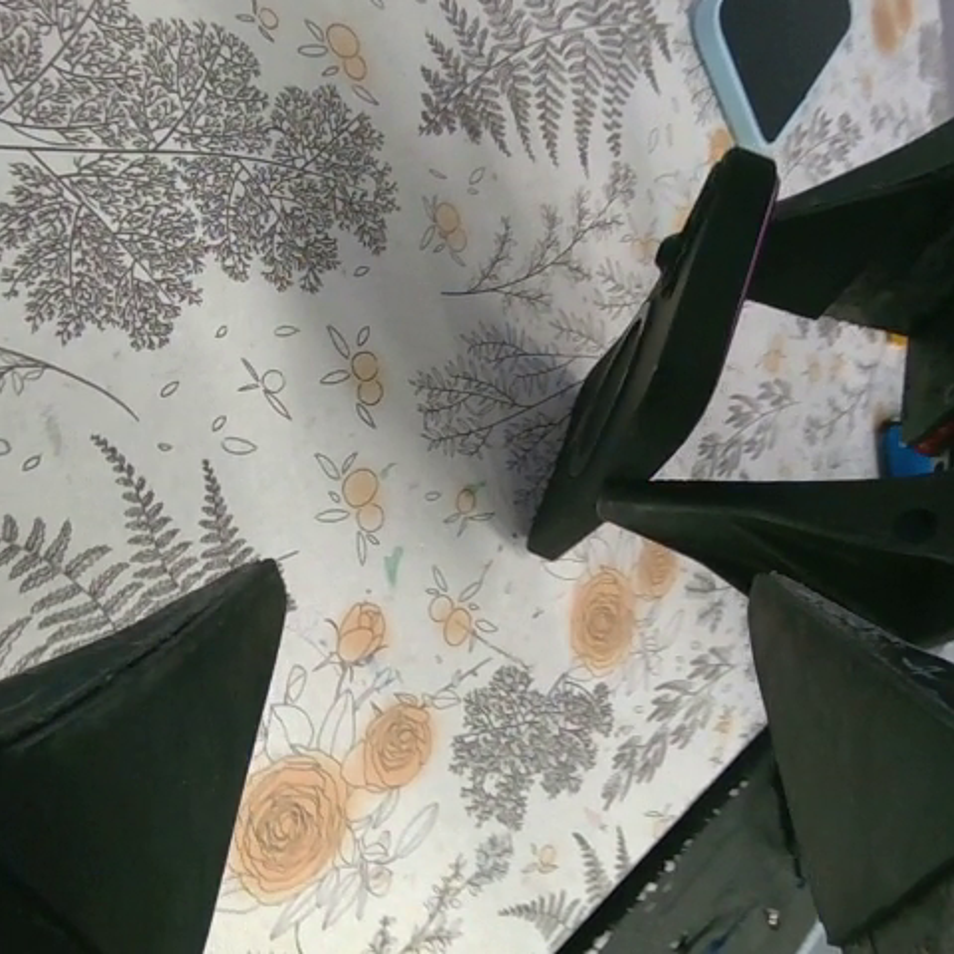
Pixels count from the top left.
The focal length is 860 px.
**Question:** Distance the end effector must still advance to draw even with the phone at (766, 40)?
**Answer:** 34 centimetres

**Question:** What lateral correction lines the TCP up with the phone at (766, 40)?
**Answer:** right: 12 centimetres

